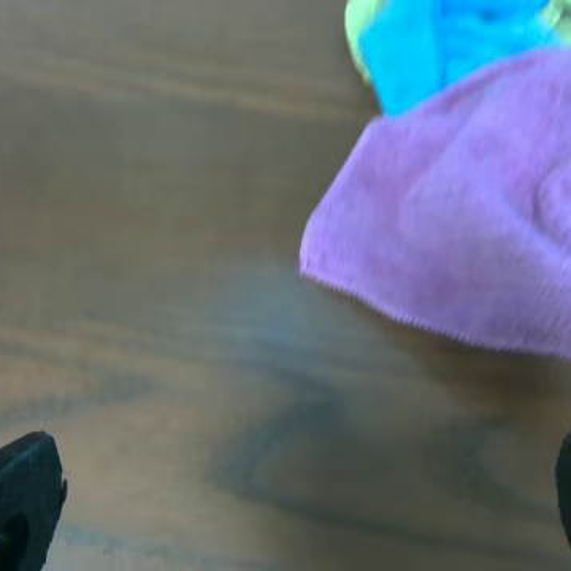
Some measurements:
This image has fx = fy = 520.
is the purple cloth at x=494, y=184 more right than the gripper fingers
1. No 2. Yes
2
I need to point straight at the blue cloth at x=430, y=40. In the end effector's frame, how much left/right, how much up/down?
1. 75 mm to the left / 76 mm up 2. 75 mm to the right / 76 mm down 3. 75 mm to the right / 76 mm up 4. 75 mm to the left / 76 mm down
3
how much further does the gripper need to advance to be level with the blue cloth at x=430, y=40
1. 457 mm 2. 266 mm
2
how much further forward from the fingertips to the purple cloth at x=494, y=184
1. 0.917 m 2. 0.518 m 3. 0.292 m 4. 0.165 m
4
